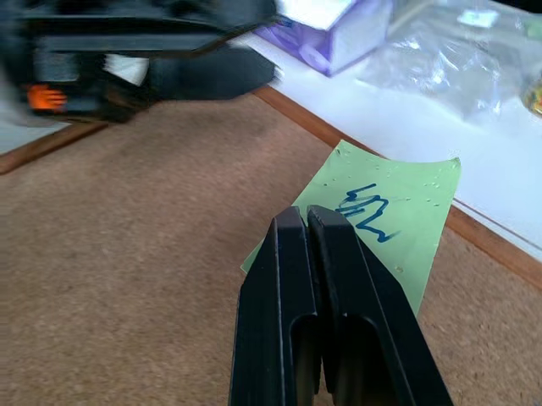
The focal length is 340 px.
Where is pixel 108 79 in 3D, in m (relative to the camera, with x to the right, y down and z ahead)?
(-0.062, -0.048, 0.129)

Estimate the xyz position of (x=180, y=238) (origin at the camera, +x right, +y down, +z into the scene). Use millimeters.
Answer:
(-54, 23, 209)

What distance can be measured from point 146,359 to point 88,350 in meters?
0.030

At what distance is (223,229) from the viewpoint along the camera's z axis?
0.705 ft

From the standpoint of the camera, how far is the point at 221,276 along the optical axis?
0.640 ft

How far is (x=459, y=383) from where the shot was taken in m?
0.169

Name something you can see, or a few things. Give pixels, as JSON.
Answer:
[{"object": "green note", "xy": [385, 224]}]

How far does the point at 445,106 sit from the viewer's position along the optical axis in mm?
328

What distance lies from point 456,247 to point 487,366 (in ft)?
0.217

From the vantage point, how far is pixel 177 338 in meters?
0.172

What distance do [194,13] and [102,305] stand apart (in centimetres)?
15.3

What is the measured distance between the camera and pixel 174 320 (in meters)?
0.178

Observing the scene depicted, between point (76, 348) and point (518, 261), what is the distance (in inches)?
10.36

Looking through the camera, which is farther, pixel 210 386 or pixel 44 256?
pixel 44 256

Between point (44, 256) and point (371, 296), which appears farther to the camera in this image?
point (44, 256)

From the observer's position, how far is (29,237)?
20.2cm

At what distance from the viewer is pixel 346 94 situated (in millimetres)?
339

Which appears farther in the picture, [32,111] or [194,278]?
[194,278]
